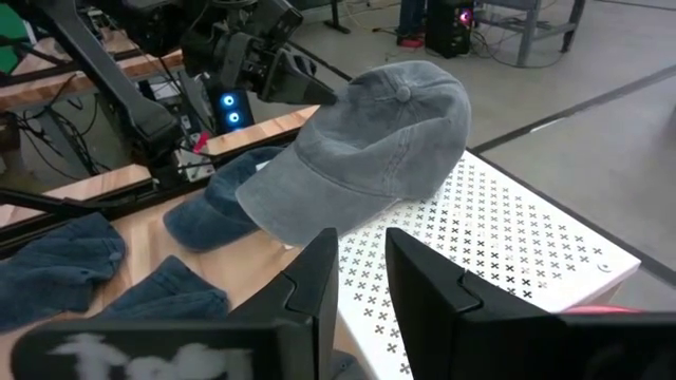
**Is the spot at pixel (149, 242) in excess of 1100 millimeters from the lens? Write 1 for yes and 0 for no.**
0

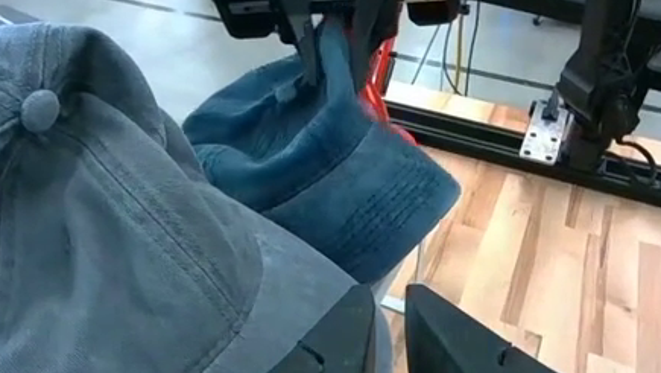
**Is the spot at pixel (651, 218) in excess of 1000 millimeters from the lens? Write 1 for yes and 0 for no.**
0

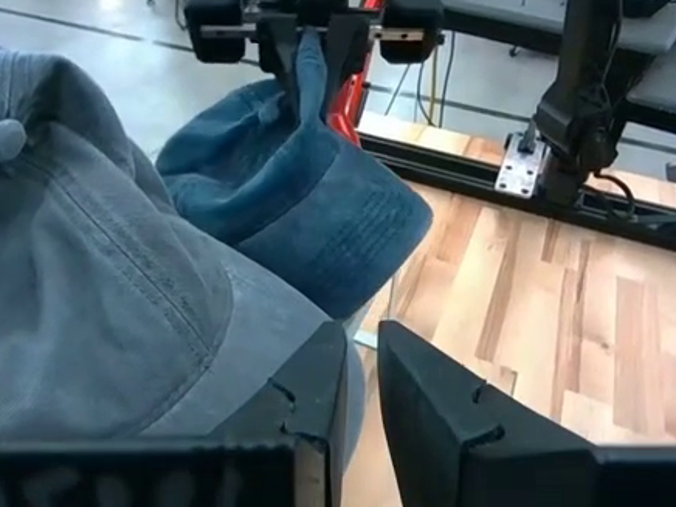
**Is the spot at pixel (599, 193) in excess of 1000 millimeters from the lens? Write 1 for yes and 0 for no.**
0

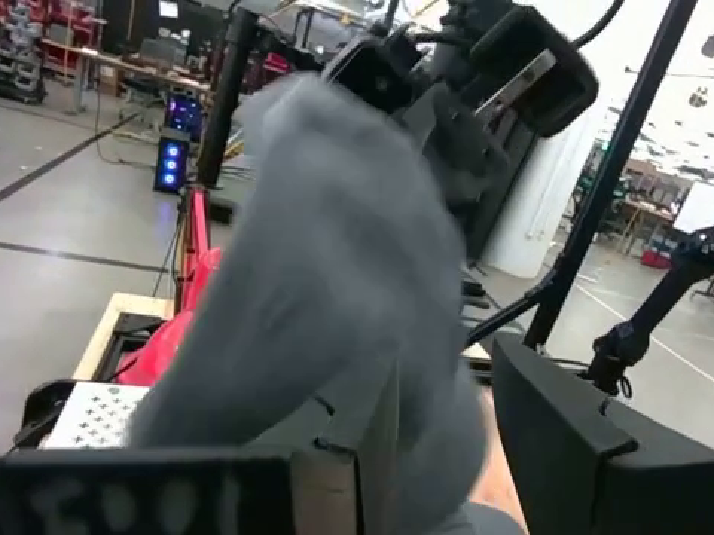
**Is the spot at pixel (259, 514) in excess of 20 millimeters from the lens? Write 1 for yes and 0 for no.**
1

